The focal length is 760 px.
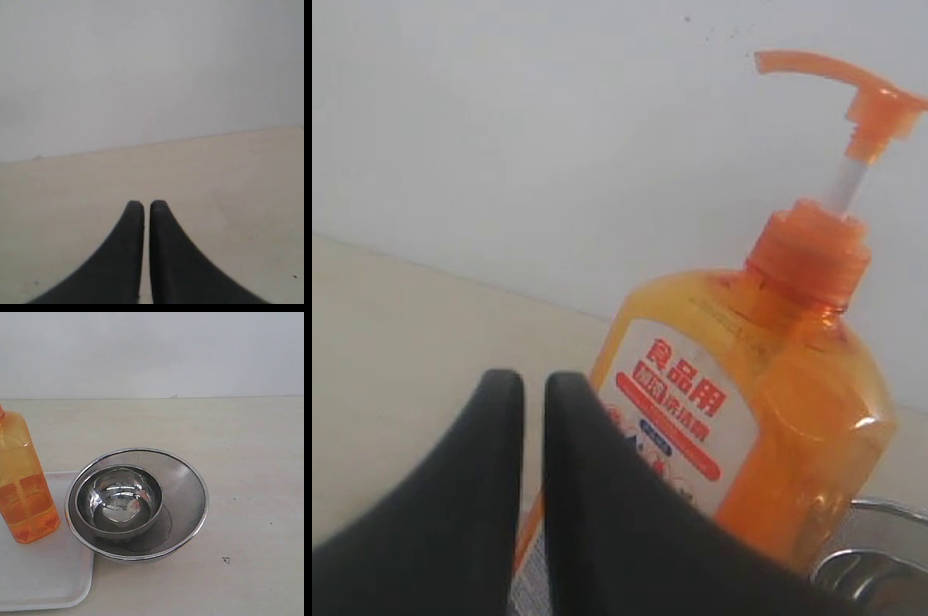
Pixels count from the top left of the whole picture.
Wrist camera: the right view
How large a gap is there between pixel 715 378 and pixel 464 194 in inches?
18.42

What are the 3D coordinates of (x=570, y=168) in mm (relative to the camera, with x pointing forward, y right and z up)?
(664, -43, 123)

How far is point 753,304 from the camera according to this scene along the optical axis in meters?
0.254

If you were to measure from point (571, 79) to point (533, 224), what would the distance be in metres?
0.135

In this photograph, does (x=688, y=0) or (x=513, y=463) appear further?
(x=688, y=0)

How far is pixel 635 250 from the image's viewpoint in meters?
0.711

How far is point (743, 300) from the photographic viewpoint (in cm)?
25.5

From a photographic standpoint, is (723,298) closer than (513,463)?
No

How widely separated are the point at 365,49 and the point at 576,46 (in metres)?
0.172

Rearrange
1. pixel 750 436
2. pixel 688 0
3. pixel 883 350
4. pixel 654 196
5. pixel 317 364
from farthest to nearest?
pixel 883 350, pixel 654 196, pixel 688 0, pixel 317 364, pixel 750 436

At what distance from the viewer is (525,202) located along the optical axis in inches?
26.57

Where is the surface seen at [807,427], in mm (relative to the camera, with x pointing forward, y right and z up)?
(229, 53, -34)

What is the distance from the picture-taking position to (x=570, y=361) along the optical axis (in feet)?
2.125

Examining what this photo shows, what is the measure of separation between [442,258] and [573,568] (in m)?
0.644

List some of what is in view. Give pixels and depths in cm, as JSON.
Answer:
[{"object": "bottle", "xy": [782, 378], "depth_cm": 23.7}]

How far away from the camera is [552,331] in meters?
0.686

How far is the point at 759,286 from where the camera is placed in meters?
0.259

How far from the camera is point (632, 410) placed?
27.0 cm
